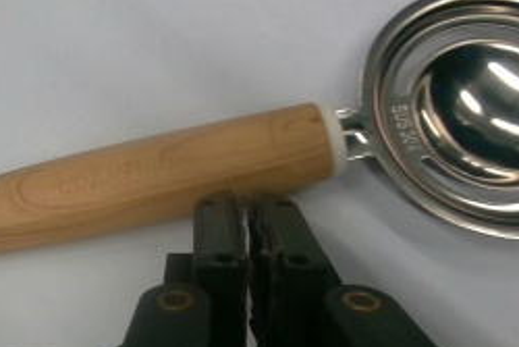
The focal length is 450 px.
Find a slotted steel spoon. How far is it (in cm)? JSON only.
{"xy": [499, 107], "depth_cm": 12.2}
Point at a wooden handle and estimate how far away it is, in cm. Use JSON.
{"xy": [121, 177], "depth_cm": 11.2}
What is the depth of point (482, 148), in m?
0.12
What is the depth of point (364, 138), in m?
0.12
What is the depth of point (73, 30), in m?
0.15
